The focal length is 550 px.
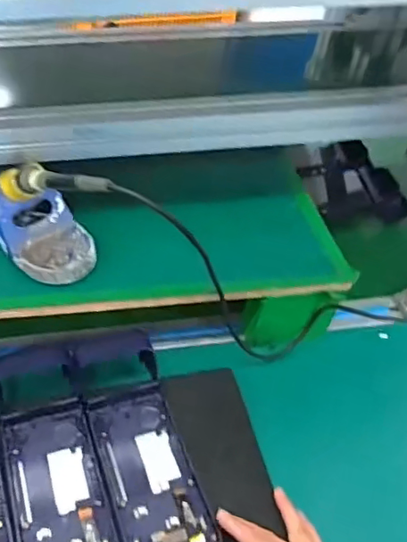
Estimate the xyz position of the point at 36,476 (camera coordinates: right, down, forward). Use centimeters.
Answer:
(-15.5, 18.9, 48.5)

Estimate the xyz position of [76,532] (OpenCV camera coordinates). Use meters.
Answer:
(-0.110, 0.224, 0.456)

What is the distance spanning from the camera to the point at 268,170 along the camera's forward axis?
699 millimetres

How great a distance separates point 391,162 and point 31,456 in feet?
2.60

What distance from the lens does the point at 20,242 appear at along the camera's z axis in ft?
1.75

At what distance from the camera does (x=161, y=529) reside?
0.46 metres

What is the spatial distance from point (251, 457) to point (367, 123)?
402 mm

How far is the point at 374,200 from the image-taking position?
810 millimetres

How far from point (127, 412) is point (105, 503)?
9.1 centimetres

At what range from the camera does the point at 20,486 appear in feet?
1.56

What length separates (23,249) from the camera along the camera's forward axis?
0.54 metres

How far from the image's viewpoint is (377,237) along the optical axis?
0.84 meters

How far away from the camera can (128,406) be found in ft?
1.78

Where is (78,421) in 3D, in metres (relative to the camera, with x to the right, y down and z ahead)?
(-0.125, 0.148, 0.524)

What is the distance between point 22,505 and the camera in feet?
1.52

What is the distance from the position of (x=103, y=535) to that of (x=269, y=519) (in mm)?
145
